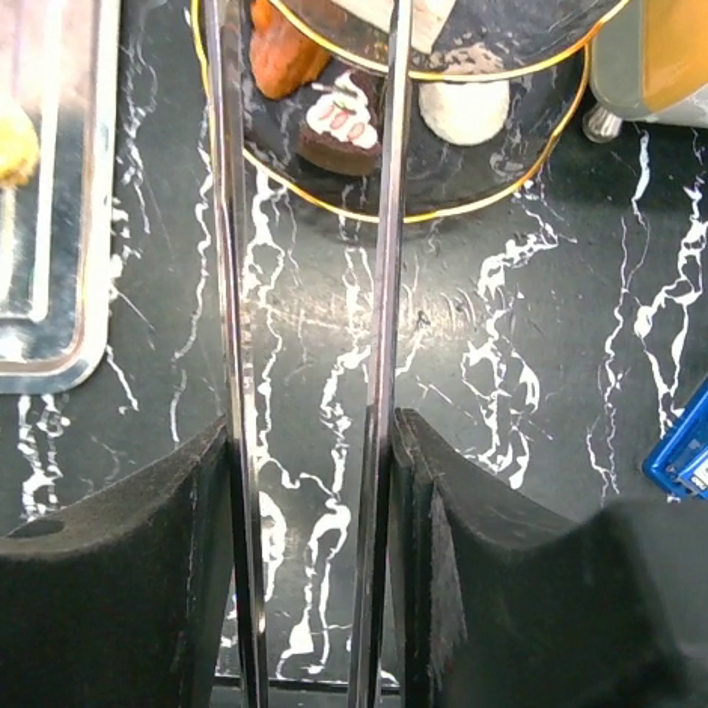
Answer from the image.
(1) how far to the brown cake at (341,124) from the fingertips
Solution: 0.254 m.
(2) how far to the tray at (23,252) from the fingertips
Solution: 0.300 m.
